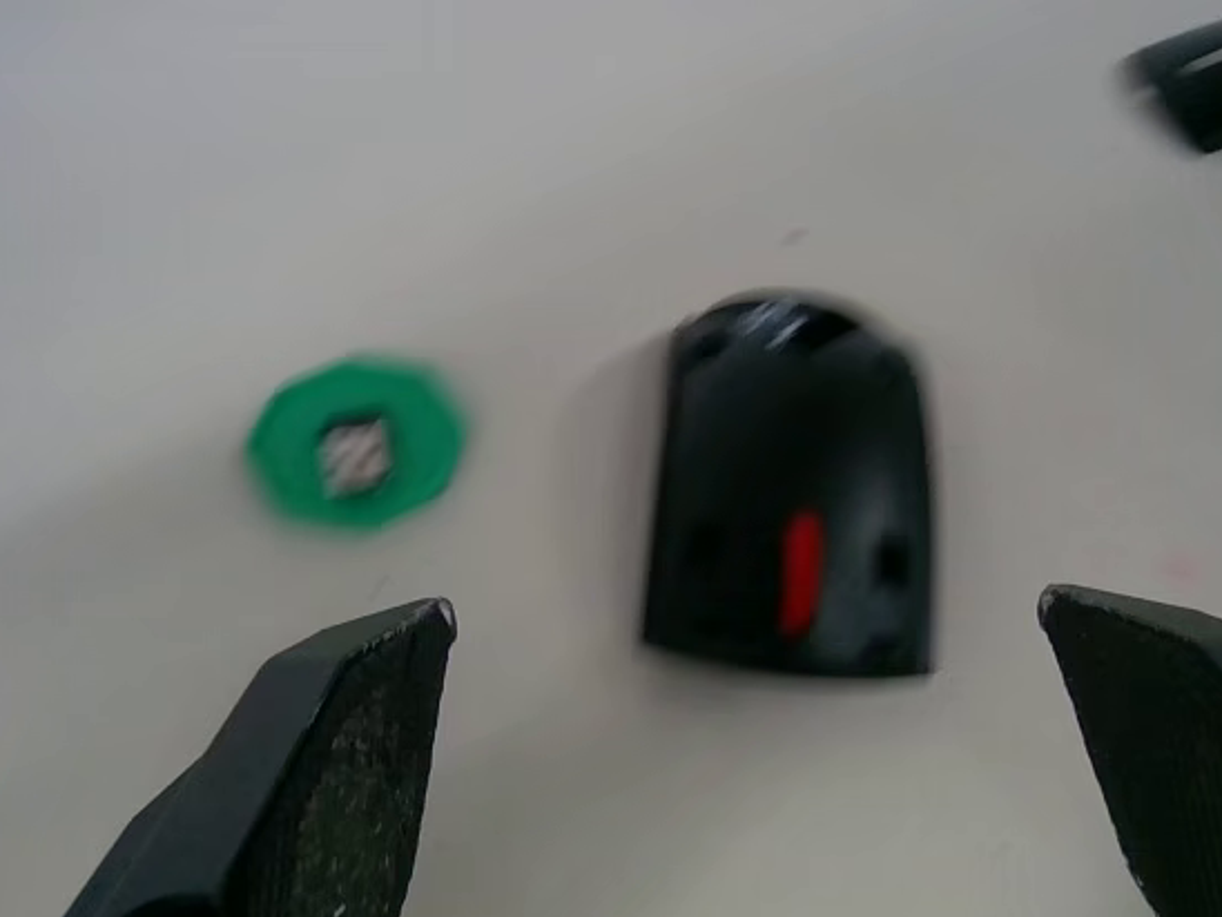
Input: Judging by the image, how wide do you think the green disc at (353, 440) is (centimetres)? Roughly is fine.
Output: The estimated width of the green disc at (353, 440) is 5 centimetres.
